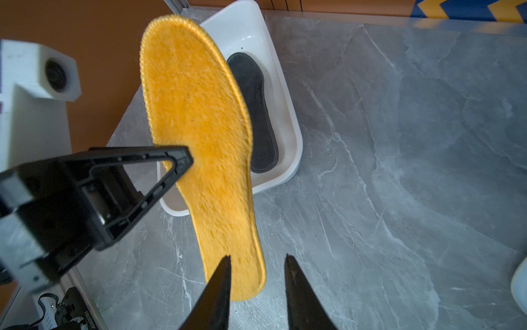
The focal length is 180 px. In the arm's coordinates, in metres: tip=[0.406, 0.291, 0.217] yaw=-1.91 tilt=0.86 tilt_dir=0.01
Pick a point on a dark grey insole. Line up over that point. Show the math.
Dark grey insole: at (246, 70)
Going straight down, the gripper lands at: (308, 242)
Offset right in the image ≈ -0.097 m
Offset up in the image ≈ 0.300 m
Image right, in the arm's axes = (cos(yaw), sin(yaw)) = (cos(-1.91), sin(-1.91)) = (-0.333, -0.943)
Image up, in the arm's axes = (-sin(yaw), cos(yaw)) = (0.943, -0.333)
Move = offset right * image right + offset up * image up = -0.097 * (-0.333, -0.943) + 0.300 * (0.943, -0.333) = (0.315, -0.008) m
Goal = tip + move = (0.406, 0.291) + (0.315, -0.008) = (0.721, 0.283) m
Distance to move = sqrt(0.315^2 + (-0.008)^2) = 0.315 m
Lined up already (within 0.02 m)? 0.315 >= 0.02, so no
